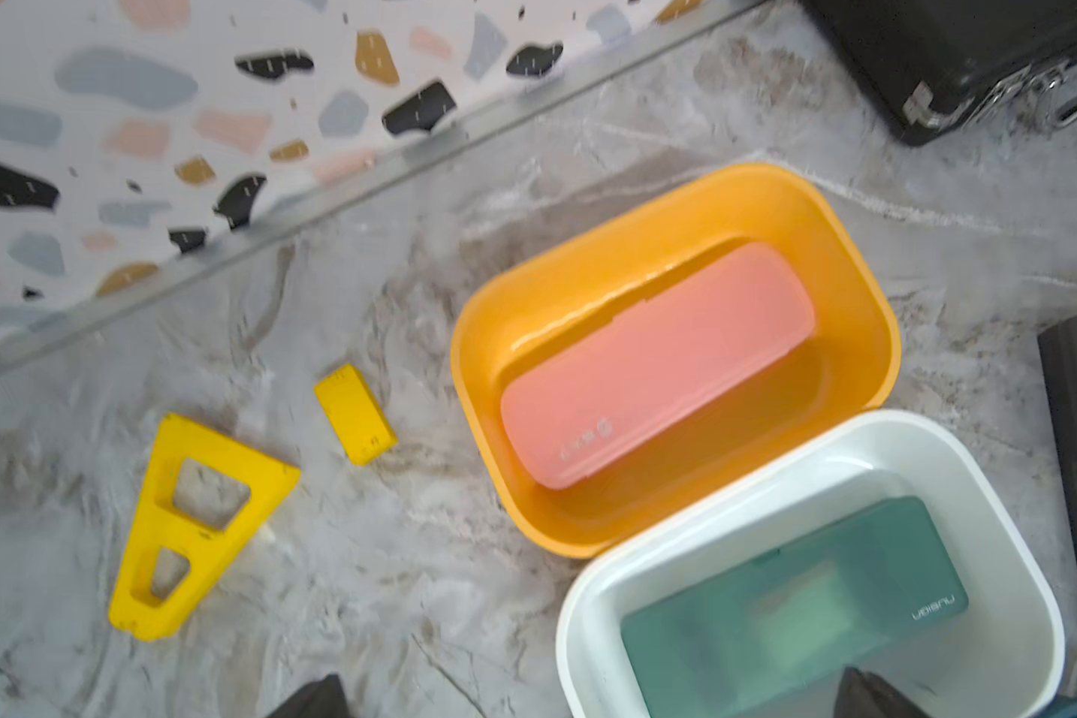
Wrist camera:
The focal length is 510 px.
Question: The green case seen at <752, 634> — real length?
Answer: The physical length of the green case seen at <752, 634> comes to roughly 19.4cm.

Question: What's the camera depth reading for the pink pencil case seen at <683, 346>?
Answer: From the viewpoint of this photo, the pink pencil case seen at <683, 346> is 33.2cm away.

